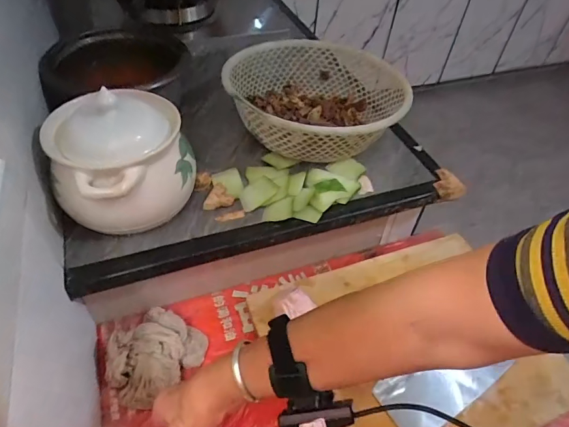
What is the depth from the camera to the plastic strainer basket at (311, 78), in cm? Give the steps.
Edge pixels: (225, 90), (412, 90)
Actual size across the view ≈ 31.1 cm
Size in the image = 412 - 225 = 187 px
Focal length ≈ 400 px
Depth = focal length * actual size / size in the image = 400 * 31.1 / 187 = 66.5 cm
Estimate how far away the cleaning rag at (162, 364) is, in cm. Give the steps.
Edge pixels: (119, 404), (202, 332)
Actual size across the view ≈ 14.5 cm
Size in the image = sqrt((202 - 119)^2 + (404 - 332)^2) = 110 px
Depth = focal length * actual size / size in the image = 400 * 14.5 / 110 = 52.7 cm
